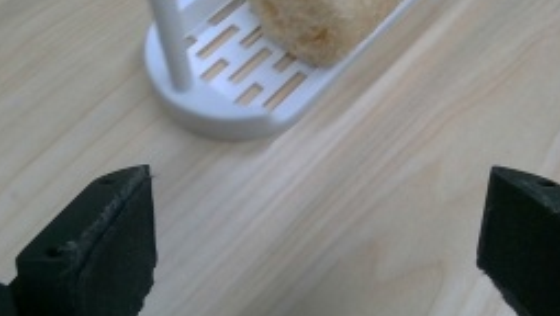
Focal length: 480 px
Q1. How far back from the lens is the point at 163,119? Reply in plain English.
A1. Looking through the camera, the point at 163,119 is about 18.1 cm away.

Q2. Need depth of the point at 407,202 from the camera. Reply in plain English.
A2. The range from the camera to the point at 407,202 is 16.7 cm.

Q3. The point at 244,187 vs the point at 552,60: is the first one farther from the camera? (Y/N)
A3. N

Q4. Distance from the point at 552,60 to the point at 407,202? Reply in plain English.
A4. The distance of the point at 407,202 from the point at 552,60 is about 9.5 cm.

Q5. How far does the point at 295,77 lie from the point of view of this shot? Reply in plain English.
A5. The estimated depth of the point at 295,77 from the camera is 19.0 cm.

